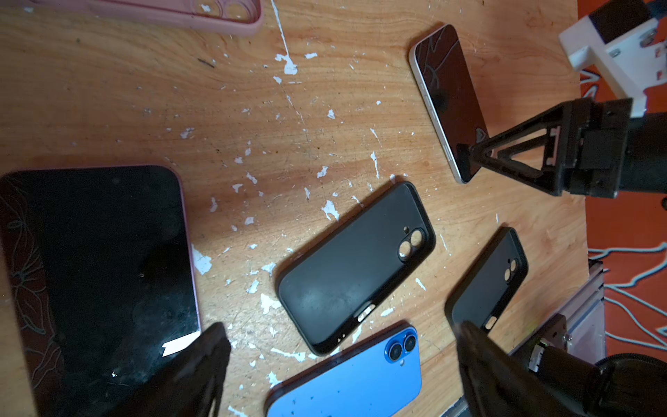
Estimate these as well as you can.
Operator: Where do I need to move, side to side and up and down, to be pointing at the phone at 438,65? In mm, please. No need to be exact.
Robot: Right 104 millimetres; up 95 millimetres
Operator: Quick one: lateral offset from the jaws to the pink case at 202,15? In mm, please. No need to be exact.
Robot: Left 84 millimetres
Operator: Determine the axial distance between the fingertips and the pink case. In mm, please. No need to be exact.
Robot: About 120 millimetres
Operator: What is the remaining forward travel for the fingers to reach the phone at 438,65? In mm, please. No need to be exact.
Robot: About 205 millimetres
Operator: What is the vertical displacement of the pink case from the gripper axis in the gripper's frame? In mm, please. No need to be exact.
Robot: Up 119 millimetres
